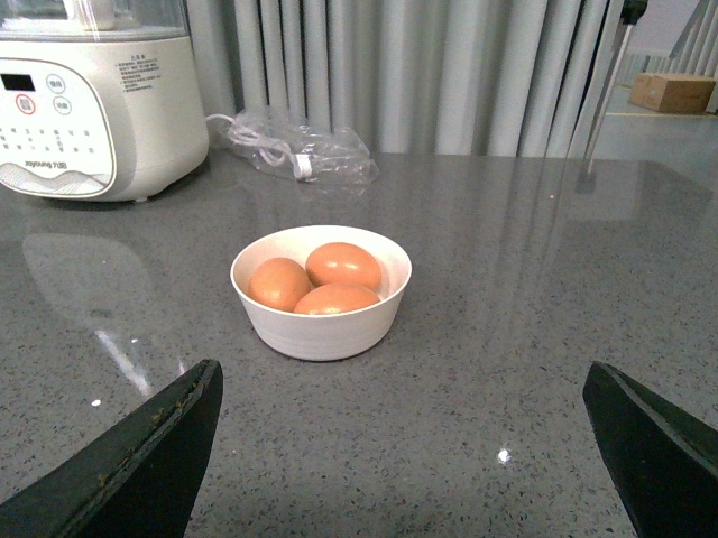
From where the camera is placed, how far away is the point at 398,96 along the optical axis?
2.186ft

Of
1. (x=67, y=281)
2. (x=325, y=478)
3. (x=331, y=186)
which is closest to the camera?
(x=325, y=478)

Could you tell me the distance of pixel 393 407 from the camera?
0.253 metres

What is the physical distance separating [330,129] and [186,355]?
1.638 ft

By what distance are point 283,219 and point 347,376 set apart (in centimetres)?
25.1

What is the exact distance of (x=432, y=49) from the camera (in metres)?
0.649

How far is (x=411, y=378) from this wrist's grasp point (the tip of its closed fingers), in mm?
179

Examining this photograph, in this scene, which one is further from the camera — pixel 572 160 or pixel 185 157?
pixel 572 160

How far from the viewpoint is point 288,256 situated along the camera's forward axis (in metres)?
0.339

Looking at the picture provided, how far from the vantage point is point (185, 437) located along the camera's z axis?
3.24 inches

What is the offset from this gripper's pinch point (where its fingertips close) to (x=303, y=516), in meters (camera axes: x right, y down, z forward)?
(-0.033, 0.085, 0.098)

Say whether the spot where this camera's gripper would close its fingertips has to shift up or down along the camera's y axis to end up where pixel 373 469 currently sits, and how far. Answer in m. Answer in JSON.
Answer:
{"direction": "down", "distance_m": 0.073}

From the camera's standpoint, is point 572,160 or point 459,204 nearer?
point 459,204

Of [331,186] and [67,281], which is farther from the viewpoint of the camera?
[331,186]

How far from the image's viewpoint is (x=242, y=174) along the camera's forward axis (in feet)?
1.980

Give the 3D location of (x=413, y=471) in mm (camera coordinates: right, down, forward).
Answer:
(26, 97, 218)

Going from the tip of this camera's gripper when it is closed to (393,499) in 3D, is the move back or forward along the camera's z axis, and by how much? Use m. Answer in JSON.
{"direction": "forward", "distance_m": 0.105}

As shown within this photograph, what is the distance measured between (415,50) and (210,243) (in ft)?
1.392

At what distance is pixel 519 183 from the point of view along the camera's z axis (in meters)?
0.589

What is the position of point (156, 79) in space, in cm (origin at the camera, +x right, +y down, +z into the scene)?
(-21.1, -20.3, 45.9)

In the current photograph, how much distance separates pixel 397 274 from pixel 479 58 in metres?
0.466

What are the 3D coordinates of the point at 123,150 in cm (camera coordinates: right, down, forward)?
(-23.9, -12.6, 44.9)

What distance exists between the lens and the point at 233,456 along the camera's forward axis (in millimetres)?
224

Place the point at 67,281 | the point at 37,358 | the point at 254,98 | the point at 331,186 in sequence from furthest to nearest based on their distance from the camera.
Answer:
the point at 254,98, the point at 331,186, the point at 67,281, the point at 37,358

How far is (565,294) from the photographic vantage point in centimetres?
35.7

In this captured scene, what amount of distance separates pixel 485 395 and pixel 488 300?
4.06 inches

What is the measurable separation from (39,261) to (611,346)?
18.58 inches
